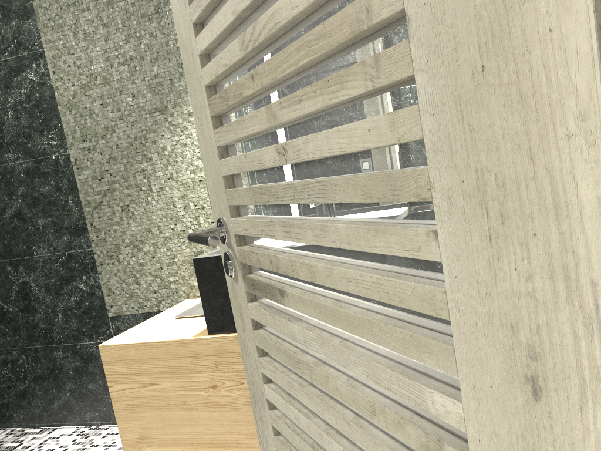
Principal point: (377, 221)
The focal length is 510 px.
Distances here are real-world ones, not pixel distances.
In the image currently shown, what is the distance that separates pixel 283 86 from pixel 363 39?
254mm

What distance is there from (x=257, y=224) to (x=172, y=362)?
1405 mm

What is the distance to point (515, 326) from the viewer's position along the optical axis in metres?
0.47

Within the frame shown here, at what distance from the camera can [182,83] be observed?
8.59 ft

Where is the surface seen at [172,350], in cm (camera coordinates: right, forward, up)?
(-85, 212, -53)

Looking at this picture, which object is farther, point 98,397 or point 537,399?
point 98,397

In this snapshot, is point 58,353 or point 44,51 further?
point 58,353

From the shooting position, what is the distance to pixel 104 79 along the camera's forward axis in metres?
2.72

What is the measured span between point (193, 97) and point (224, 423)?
1471 mm

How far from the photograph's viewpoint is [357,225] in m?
0.68

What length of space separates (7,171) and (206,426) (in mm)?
1997

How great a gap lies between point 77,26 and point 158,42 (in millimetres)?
496

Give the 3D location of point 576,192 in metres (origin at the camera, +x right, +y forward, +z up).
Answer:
(0.15, 0.39, 0.02)

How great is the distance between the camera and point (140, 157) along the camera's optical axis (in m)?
2.74

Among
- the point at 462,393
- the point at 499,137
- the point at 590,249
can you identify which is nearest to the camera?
the point at 590,249

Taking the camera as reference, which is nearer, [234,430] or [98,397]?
[234,430]

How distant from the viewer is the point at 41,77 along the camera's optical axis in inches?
111

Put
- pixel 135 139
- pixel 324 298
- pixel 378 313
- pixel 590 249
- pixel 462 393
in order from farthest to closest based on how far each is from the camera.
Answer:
pixel 135 139 → pixel 324 298 → pixel 378 313 → pixel 462 393 → pixel 590 249

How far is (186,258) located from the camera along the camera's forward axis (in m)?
2.78

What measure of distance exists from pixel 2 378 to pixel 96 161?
161 centimetres

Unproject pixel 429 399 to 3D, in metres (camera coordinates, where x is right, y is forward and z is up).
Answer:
(0.06, 0.62, -0.21)

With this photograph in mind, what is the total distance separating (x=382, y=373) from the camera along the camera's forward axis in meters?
0.70

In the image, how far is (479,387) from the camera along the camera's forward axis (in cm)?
53
